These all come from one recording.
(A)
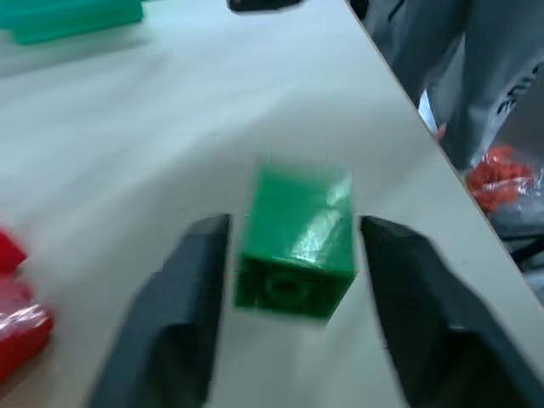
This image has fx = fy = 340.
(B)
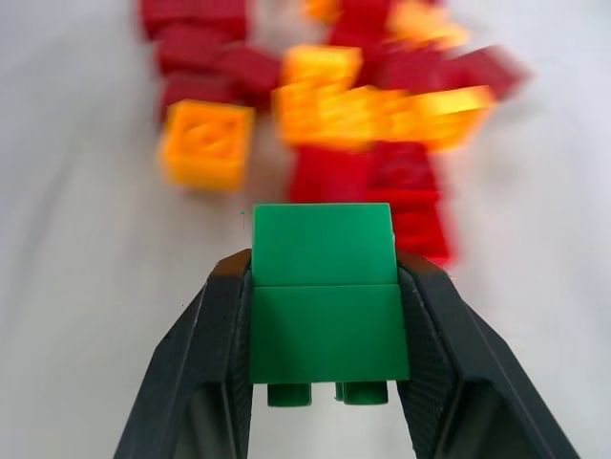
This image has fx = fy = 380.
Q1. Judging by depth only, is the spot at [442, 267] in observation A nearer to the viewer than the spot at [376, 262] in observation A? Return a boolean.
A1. true

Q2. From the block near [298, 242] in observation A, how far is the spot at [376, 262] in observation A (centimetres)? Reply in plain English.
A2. Roughly 2.3 cm in a straight line.

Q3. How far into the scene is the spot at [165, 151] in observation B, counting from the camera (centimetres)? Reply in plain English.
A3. Close to 15.4 cm.

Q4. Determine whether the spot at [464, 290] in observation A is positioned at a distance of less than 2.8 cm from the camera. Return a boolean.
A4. false

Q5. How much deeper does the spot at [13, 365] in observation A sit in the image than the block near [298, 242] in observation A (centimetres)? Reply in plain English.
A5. The spot at [13, 365] in observation A is farther by 2.4 cm.

